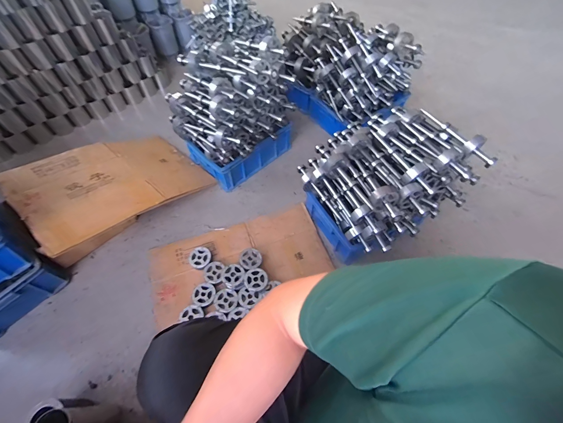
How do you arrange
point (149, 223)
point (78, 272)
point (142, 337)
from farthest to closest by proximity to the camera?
1. point (149, 223)
2. point (78, 272)
3. point (142, 337)

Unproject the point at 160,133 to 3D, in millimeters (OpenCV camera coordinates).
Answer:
(-732, -473, 1676)

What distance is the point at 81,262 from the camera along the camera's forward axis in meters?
0.999

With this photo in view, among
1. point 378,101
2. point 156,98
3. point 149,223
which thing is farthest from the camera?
point 156,98

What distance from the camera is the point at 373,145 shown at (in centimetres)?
85.6

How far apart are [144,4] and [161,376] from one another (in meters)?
1.891

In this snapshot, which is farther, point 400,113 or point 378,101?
point 378,101

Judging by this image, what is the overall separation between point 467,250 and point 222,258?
3.047ft

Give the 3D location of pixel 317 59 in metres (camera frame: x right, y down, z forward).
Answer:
(0.156, -0.654, 1.194)

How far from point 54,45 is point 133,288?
3.548 feet

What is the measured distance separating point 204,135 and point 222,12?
648mm

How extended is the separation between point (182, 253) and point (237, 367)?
74.6cm

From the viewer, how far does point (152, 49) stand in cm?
161.1

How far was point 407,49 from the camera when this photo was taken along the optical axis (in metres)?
1.047

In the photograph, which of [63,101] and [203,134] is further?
[63,101]

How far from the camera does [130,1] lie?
148.8cm

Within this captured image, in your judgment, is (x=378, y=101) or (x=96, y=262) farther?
(x=378, y=101)

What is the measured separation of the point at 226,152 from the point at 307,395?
78.4cm

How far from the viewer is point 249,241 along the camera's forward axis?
1.052 metres

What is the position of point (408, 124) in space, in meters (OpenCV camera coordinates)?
(0.392, -0.268, 0.856)

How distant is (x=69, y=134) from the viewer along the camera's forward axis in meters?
1.414

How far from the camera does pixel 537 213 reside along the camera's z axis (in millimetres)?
1171

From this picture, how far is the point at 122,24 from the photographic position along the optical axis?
4.926 feet
